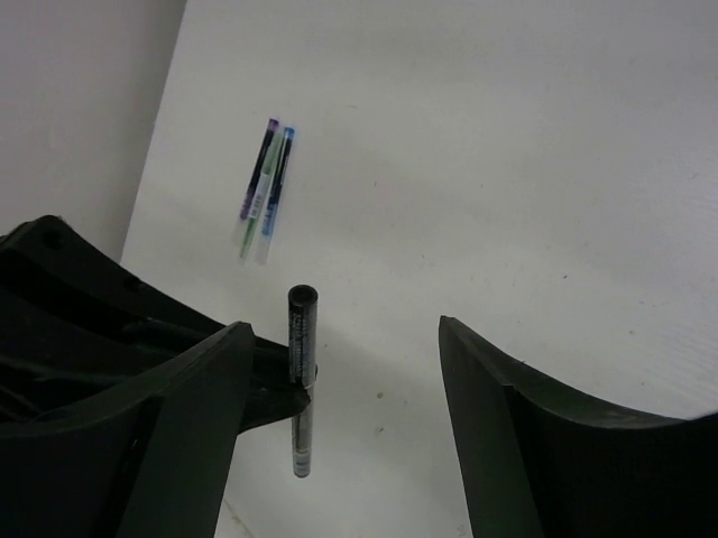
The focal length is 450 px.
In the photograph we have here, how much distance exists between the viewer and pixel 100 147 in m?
0.664

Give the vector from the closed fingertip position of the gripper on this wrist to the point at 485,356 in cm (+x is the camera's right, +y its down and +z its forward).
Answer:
(3.5, 0.1, -4.3)

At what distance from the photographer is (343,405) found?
37.3cm

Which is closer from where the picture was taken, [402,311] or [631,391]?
[631,391]

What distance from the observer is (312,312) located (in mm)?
139

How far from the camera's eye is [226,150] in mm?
519

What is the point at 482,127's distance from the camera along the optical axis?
31.2 cm

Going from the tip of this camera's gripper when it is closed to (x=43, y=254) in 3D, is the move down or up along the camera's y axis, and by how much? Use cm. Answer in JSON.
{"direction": "up", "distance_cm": 2.5}

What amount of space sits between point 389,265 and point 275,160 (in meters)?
0.186

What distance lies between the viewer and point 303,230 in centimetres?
42.3

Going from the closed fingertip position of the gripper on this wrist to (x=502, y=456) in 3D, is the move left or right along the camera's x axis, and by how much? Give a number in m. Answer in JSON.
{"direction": "right", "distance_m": 0.033}

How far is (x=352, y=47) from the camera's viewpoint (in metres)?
0.400

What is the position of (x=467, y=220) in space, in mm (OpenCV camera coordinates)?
(75, -37, 314)

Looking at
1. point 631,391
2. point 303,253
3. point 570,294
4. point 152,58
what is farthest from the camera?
point 152,58

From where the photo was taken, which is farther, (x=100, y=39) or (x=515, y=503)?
(x=100, y=39)

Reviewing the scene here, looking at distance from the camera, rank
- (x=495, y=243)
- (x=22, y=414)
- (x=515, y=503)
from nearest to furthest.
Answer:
(x=515, y=503), (x=22, y=414), (x=495, y=243)

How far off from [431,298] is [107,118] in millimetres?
601

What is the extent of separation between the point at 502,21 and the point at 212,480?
33.2 cm

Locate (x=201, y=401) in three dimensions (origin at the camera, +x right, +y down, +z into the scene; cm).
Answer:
(-3.6, 3.0, 10.1)

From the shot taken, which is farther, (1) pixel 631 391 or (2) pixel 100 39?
(2) pixel 100 39

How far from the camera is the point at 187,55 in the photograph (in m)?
0.603

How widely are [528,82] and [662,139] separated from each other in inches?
3.61

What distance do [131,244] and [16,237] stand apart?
0.552m

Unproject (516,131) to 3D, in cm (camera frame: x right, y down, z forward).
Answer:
(10.4, -9.4, 29.6)

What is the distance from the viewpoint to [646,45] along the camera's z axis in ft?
0.821

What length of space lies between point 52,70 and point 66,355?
0.628 m

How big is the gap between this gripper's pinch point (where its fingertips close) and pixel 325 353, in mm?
249
